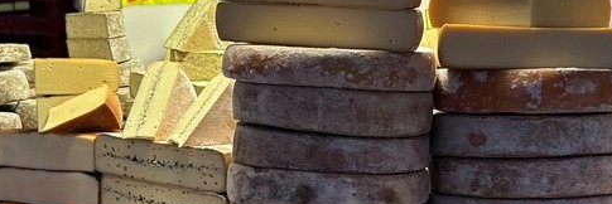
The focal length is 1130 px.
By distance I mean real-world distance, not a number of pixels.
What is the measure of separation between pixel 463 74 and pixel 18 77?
1.21 meters

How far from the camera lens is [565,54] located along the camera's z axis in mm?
2087

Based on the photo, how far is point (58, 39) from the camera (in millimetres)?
4596

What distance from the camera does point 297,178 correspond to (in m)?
2.01

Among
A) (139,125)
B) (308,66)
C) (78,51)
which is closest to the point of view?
(308,66)

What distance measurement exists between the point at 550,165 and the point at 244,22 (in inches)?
24.4

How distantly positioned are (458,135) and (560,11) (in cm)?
30

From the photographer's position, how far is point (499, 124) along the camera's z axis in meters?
2.08

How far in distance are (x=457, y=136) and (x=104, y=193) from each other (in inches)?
33.1

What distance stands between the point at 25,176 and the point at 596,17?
130 cm

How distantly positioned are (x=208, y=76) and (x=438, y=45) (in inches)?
34.6

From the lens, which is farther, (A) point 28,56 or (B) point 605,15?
(A) point 28,56

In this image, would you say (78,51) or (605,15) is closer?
(605,15)

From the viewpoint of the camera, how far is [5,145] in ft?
8.44

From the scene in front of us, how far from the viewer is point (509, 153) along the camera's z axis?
6.79 feet

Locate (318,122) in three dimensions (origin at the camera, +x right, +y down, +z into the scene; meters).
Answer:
(0.02, 0.04, 2.01)

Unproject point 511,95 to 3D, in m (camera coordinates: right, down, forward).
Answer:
(0.38, -0.01, 2.06)

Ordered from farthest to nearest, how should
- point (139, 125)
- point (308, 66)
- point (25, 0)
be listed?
1. point (25, 0)
2. point (139, 125)
3. point (308, 66)

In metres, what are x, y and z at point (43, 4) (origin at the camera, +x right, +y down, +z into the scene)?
(-1.08, -0.40, 4.69)

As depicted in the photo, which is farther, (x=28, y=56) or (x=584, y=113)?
(x=28, y=56)

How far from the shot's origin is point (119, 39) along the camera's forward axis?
299cm

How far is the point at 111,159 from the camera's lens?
8.06ft

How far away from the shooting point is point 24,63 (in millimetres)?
3022
